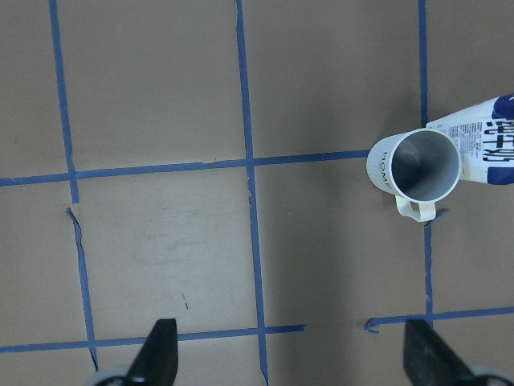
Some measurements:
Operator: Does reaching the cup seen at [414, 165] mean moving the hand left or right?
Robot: Right
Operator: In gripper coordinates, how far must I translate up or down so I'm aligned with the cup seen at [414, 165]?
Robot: 6cm up
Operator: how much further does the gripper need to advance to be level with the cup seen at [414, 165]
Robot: 35cm
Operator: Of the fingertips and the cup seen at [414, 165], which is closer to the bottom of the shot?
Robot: The fingertips
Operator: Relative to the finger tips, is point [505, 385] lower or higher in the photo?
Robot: Lower
